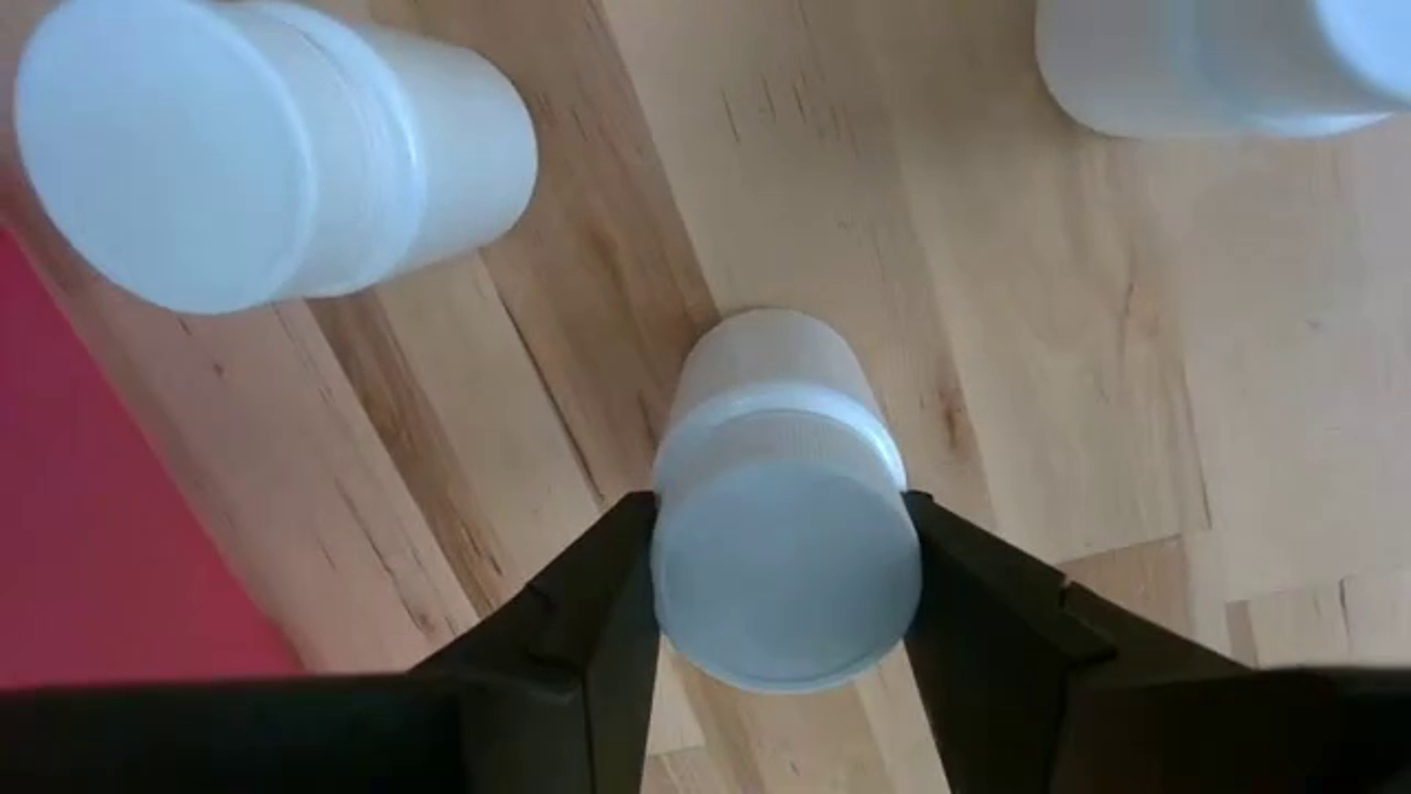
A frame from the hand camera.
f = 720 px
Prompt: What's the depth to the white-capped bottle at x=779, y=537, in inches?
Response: Roughly 3.5 inches

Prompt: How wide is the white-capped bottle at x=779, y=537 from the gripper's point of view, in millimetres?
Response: Roughly 31 millimetres

